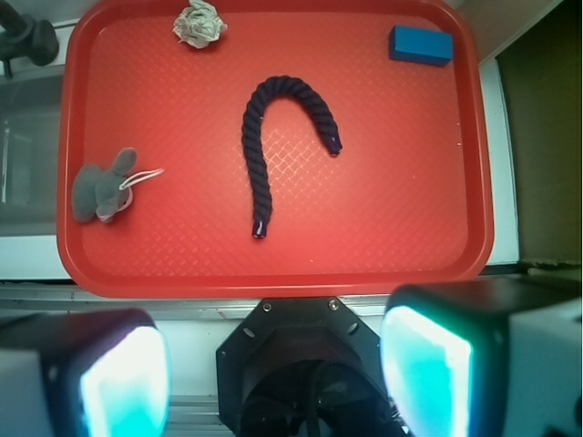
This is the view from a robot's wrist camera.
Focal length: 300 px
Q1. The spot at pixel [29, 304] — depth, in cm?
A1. 28 cm.

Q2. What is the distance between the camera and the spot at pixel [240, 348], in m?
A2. 0.26 m.

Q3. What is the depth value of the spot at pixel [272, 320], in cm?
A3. 26 cm.

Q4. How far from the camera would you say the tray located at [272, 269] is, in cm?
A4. 28 cm.

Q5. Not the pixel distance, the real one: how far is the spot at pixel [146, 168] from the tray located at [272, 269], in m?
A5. 0.15 m.

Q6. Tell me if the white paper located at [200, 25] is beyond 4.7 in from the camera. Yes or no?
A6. Yes.

